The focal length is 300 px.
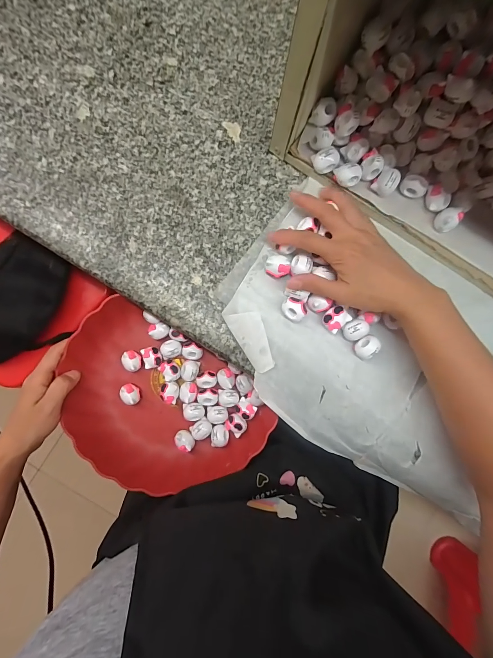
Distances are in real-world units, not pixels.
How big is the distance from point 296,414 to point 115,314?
0.788 feet

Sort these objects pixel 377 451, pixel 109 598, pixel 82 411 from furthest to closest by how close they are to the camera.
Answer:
pixel 82 411
pixel 377 451
pixel 109 598

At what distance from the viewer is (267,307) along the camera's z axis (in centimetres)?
31.8

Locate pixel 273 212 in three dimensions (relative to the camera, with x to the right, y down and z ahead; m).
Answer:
(0.030, -0.127, 0.327)

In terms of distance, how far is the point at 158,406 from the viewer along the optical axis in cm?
38.4

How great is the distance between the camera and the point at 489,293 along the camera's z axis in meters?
0.32

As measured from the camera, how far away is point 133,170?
32.4 centimetres

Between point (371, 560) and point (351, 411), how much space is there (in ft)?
0.41

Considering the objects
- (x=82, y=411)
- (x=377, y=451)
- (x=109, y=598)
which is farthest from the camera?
(x=82, y=411)

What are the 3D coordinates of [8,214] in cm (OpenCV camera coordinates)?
(-24.9, -12.0, 31.5)

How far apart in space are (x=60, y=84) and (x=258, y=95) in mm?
217

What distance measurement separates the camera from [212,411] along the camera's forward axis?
1.228 ft

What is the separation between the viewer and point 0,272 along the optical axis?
1.690 feet

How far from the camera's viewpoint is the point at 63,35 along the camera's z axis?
33.4 centimetres

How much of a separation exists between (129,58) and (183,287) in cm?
26.6

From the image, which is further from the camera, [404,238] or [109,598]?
[404,238]

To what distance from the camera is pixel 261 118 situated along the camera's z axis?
1.105ft

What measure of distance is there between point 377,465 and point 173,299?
0.28m

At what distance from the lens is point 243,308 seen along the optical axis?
1.027 feet

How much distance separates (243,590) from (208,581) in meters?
0.02

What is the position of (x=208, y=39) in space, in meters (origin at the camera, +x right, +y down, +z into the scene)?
(-0.043, -0.329, 0.343)

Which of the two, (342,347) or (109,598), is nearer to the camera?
(109,598)

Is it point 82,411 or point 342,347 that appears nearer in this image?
point 342,347
